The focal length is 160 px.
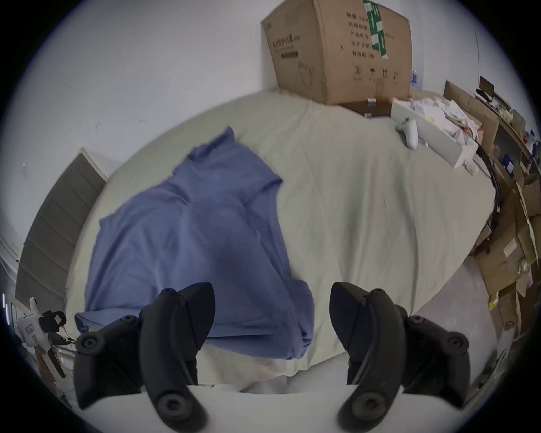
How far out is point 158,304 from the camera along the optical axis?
0.189 feet

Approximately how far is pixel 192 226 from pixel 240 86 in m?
0.994

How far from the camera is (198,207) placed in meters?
0.264

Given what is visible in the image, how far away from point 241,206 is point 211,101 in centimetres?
95.3

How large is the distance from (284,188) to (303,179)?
0.038 m

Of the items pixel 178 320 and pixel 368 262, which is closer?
pixel 178 320

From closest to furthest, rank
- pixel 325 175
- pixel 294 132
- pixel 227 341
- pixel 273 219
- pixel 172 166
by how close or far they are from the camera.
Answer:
1. pixel 227 341
2. pixel 273 219
3. pixel 325 175
4. pixel 294 132
5. pixel 172 166

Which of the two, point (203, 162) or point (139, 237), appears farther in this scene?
point (203, 162)

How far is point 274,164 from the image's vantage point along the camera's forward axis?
0.309 m

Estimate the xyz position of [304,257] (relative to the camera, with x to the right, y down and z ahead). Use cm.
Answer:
(4.3, 5.1, 19.5)

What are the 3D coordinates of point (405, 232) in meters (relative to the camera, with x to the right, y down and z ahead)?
(0.193, 0.022, 0.175)

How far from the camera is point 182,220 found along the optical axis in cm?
25.8

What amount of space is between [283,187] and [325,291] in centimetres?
17.6

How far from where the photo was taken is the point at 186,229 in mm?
241

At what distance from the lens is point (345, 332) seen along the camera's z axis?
0.241 ft

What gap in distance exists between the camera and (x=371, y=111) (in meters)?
0.403

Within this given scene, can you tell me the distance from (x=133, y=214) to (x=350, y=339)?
490mm

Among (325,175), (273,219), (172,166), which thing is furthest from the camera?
(172,166)

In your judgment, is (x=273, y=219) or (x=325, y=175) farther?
(x=325, y=175)

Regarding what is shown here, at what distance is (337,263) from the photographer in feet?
0.592

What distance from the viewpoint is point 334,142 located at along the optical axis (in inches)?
12.55

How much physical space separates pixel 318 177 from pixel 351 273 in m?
0.168

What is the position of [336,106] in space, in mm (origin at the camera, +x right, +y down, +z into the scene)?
(239, -395, 455)
